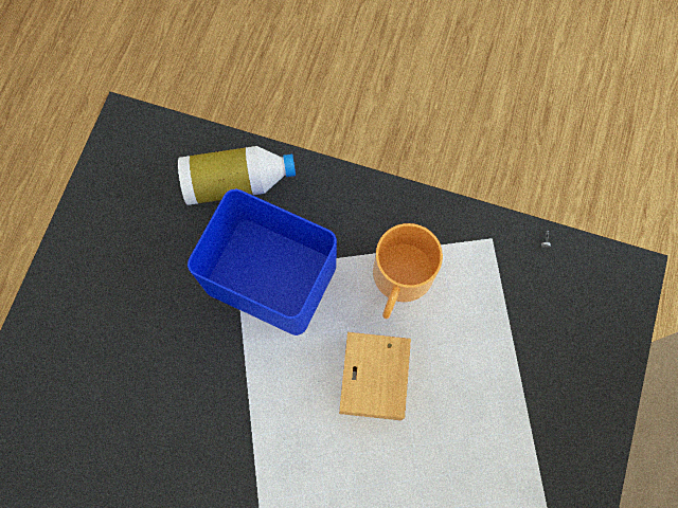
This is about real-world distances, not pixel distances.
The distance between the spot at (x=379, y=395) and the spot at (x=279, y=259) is 9 inches.
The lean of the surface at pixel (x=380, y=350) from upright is 90 deg.
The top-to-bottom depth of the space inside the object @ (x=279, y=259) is 4 inches.
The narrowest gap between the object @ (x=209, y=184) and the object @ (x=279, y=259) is 1 inch.
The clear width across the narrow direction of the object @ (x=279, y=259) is 5 inches.
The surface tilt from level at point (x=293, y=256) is 0 deg.
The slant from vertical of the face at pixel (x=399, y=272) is 90 deg.
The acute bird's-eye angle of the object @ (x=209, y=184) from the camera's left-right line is 9 deg.
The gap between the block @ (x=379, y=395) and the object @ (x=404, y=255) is 1 inch.
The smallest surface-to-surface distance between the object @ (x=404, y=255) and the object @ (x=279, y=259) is 2 inches.
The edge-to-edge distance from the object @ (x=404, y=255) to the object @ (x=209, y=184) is 6 inches.
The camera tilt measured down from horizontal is 74 deg.
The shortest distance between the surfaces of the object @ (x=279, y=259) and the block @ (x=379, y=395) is 2 inches.
